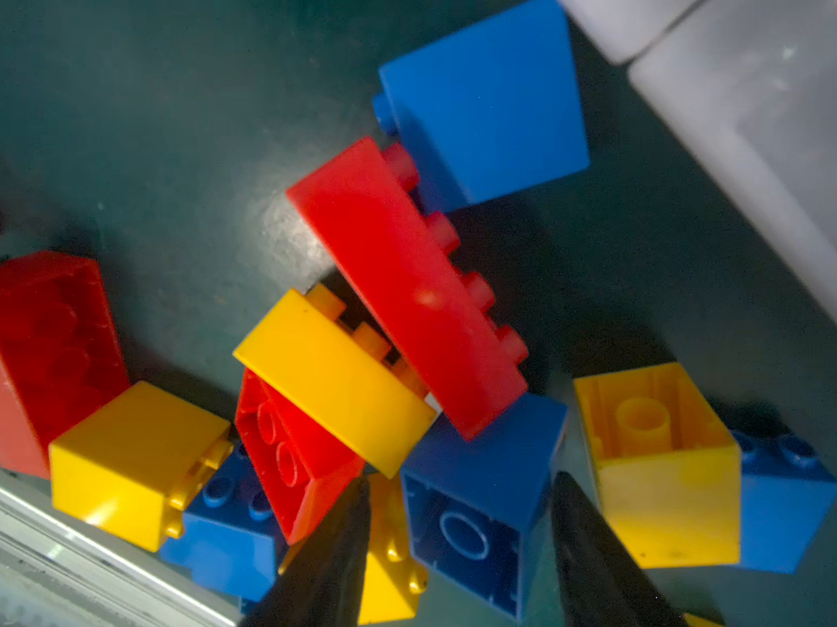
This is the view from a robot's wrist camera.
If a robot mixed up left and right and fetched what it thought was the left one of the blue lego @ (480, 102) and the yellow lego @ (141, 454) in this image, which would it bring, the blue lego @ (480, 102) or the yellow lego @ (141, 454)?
The blue lego.

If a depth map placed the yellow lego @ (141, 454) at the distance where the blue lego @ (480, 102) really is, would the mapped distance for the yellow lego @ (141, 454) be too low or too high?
Too low.

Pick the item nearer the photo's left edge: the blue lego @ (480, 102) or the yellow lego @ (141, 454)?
The yellow lego.

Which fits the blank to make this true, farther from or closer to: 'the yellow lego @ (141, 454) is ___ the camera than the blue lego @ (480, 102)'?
Farther from.

